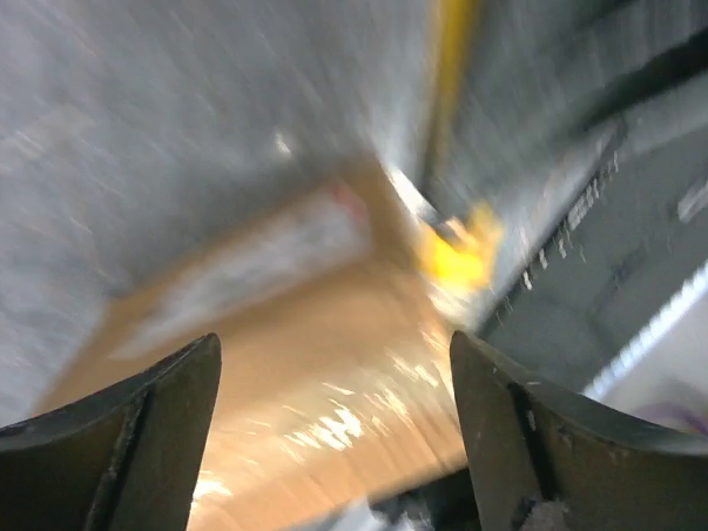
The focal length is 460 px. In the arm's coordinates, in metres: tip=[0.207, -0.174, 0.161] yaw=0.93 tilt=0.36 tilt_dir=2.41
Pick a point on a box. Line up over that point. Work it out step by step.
Box: at (336, 414)
Where the gripper would land: (332, 309)
Offset right in the picture ≈ 0.001 m
Offset up in the picture ≈ -0.052 m
Picture right, in the arm's axes = (cos(yaw), sin(yaw)) = (cos(0.93), sin(0.93)) = (0.598, 0.802)
Picture up, in the arm's axes = (-sin(yaw), cos(yaw)) = (-0.802, 0.598)
Move = offset right × picture right + offset up × picture up = 0.001 × (0.598, 0.802) + (-0.052) × (-0.802, 0.598) = (0.042, -0.030) m
Target = tip + move = (0.207, -0.174) + (0.042, -0.030) = (0.249, -0.204) m
Length of the move = √(0.042² + (-0.030)²) = 0.052 m
Lined up to begin with (within 0.02 m)? 0.052 ≥ 0.02, so no
